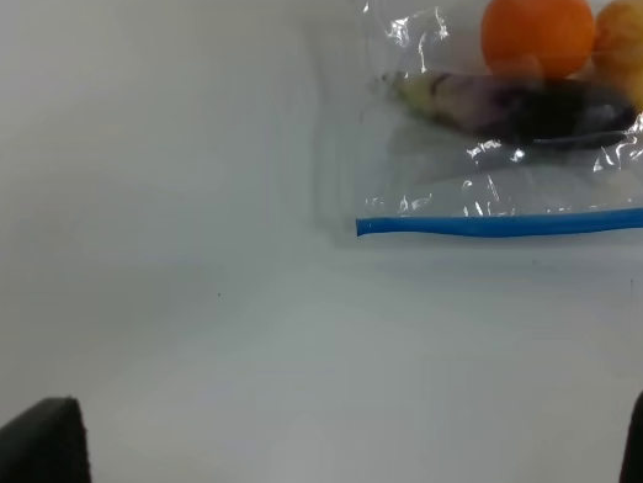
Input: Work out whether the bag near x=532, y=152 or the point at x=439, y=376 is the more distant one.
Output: the bag near x=532, y=152
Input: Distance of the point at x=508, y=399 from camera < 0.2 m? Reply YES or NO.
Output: NO
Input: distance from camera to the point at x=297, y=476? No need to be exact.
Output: ~0.38 m
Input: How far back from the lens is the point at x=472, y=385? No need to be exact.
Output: ~0.41 m
